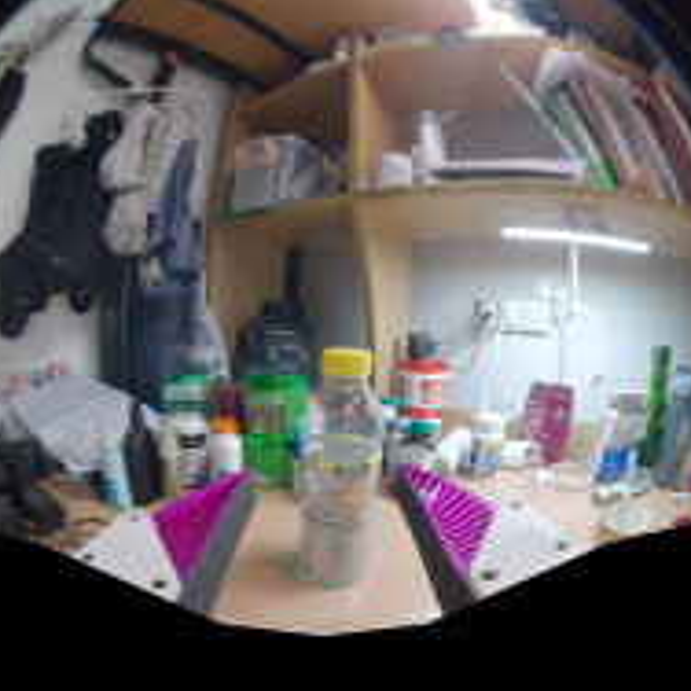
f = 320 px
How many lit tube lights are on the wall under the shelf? Just one.
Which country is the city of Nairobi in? Nairobi is in Kenya.
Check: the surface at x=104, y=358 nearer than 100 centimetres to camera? yes
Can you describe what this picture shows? A gripper with purple ribbed fingers faces a clear bottle on a cluttered desk, with shelves above and clothes hanging on the left.
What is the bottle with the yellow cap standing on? It is standing on the desk.
